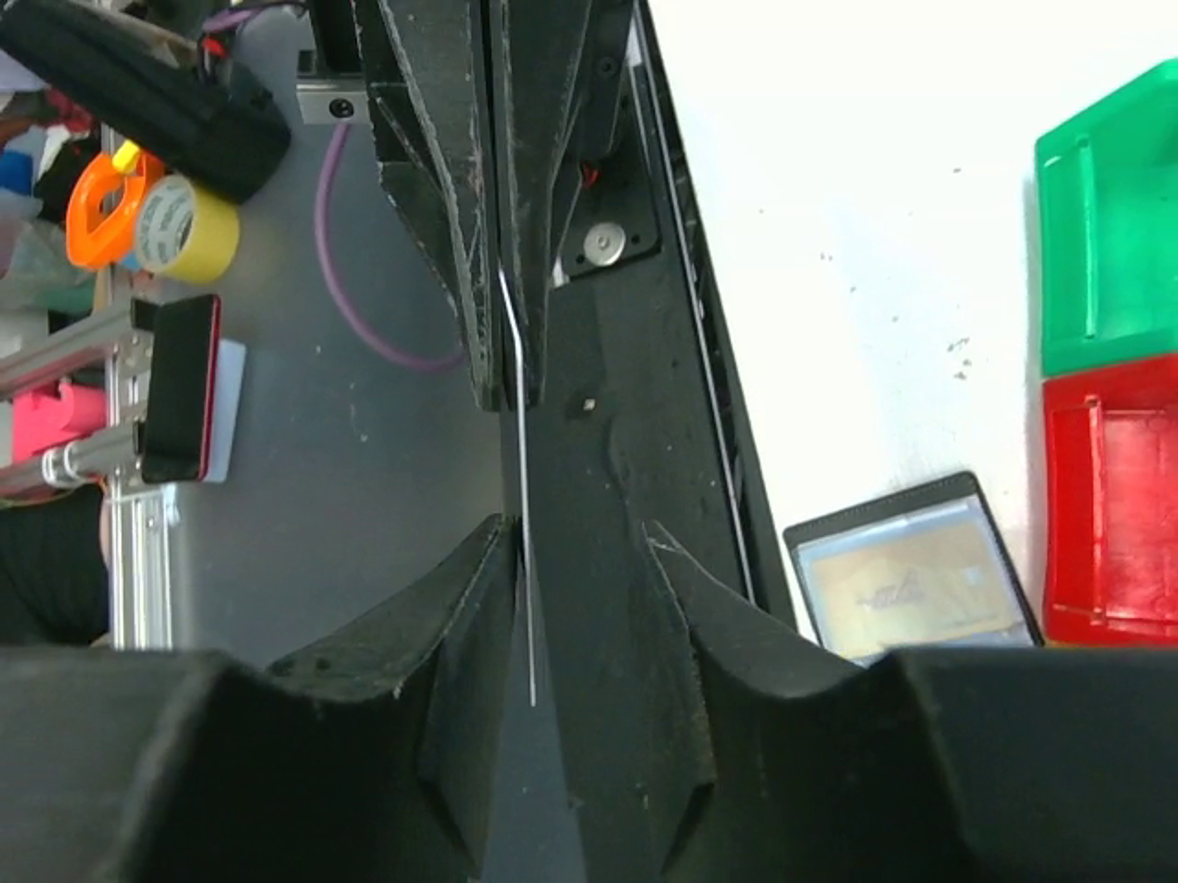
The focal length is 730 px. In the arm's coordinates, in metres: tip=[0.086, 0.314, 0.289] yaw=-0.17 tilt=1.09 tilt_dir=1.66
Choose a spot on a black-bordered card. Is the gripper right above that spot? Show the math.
Black-bordered card: at (906, 569)
Going straight down, the gripper lands at: (804, 544)
Gap right in the image ≈ 0.052 m
Gap up in the image ≈ -0.013 m
Image right, in the arm's axes = (cos(yaw), sin(yaw)) = (cos(-0.17), sin(-0.17)) = (0.986, -0.169)
Image up, in the arm's axes = (-sin(yaw), cos(yaw)) = (0.169, 0.986)
Move = gap right × image right + gap up × image up = 0.052 × (0.986, -0.169) + (-0.013) × (0.169, 0.986) = (0.049, -0.022) m
New position = tip + move = (0.086, 0.314) + (0.049, -0.022) = (0.135, 0.292) m
Length of the move = √(0.049² + (-0.022)²) = 0.054 m
Lined up (within 0.02 m)? 0.054 ≥ 0.02, so no
